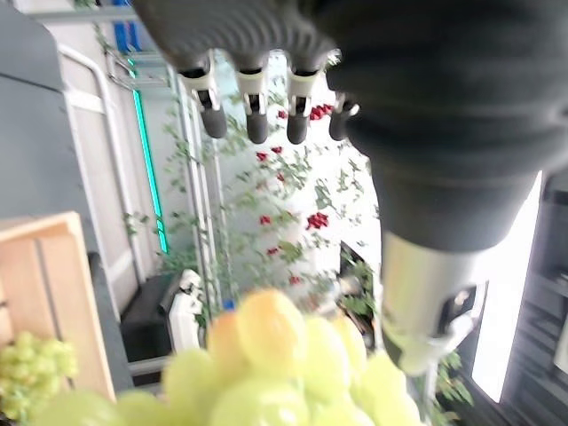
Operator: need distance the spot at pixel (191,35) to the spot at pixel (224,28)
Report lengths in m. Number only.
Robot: 0.011
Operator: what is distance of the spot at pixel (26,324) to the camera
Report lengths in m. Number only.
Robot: 0.396
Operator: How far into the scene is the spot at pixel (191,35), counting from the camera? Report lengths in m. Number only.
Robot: 0.073
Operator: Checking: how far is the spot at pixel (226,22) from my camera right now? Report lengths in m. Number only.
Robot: 0.066
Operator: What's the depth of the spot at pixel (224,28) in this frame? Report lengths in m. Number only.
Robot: 0.069
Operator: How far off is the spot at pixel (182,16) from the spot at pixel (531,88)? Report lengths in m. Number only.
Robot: 0.074
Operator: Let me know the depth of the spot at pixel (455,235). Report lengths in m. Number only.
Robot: 0.062
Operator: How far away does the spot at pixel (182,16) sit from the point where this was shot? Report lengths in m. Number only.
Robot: 0.066
